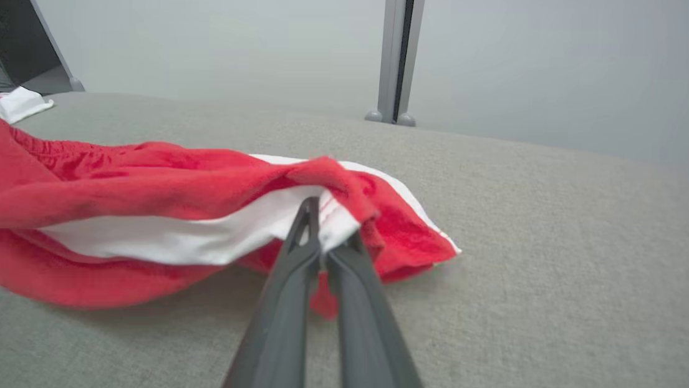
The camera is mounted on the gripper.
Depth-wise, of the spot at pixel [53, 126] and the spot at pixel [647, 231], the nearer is the spot at pixel [647, 231].
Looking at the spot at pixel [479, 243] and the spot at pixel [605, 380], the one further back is the spot at pixel [479, 243].
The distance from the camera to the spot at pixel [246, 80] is 72.2 centimetres.
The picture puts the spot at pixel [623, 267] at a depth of 21.3 centimetres.
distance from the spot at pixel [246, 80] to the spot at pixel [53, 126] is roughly 42.1 centimetres
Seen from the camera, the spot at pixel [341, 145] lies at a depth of 33.2 centimetres.
